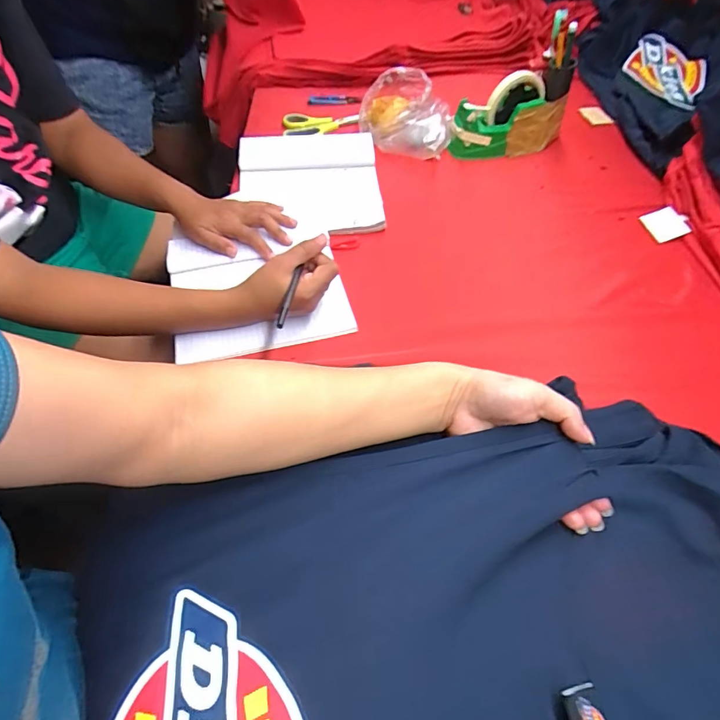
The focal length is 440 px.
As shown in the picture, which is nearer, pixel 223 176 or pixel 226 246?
pixel 226 246

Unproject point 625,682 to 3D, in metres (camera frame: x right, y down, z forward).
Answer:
(0.161, 0.195, 0.265)

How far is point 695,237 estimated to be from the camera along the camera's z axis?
594mm

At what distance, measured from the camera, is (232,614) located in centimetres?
29.6

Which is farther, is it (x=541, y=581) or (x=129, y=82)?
(x=129, y=82)

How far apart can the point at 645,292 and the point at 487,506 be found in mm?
404

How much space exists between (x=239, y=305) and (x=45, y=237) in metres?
0.365

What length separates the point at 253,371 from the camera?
0.998 feet

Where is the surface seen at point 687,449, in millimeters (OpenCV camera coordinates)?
(266, 73, 355)

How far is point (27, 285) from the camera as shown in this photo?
1.419 feet

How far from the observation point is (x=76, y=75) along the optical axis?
85.8cm

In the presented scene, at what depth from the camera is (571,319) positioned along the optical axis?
0.523 metres

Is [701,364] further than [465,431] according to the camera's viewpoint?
Yes

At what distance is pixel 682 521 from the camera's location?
325 millimetres

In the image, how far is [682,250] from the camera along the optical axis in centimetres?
59.5

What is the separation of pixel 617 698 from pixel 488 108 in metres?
0.719

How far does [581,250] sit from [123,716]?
67.0 cm

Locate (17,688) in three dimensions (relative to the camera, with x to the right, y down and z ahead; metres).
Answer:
(-0.144, 0.138, 0.186)

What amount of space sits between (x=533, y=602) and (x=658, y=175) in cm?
69.5

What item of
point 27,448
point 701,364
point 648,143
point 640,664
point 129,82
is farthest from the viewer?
point 129,82

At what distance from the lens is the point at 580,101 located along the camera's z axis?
81.9 centimetres

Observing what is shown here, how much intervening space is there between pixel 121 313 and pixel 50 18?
723 millimetres

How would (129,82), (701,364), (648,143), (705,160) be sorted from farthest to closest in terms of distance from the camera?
(129,82) > (648,143) > (705,160) > (701,364)
